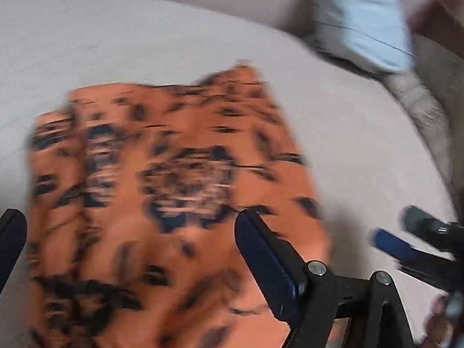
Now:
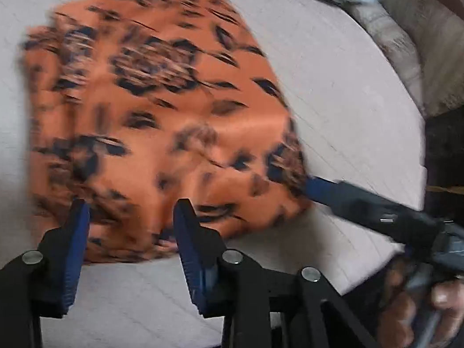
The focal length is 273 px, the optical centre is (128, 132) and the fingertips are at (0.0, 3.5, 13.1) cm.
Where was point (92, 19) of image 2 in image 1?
[118, 115]
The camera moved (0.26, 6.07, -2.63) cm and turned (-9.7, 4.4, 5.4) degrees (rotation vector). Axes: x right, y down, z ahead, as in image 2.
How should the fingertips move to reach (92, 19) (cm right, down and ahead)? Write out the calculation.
Same point in image 1: (118, 115)
Lens distortion: too large to triangulate
Depth ~ 26.1 cm
Right of the camera ~ -3.8 cm
Down from the camera ~ -11.7 cm
Offset = (right, down, depth) - fingertips = (-3.8, -11.7, 26.1) - (0.0, 3.5, 13.1) = (-3.8, -15.2, 13.0) cm
Would the fingertips close on that exact spot? no
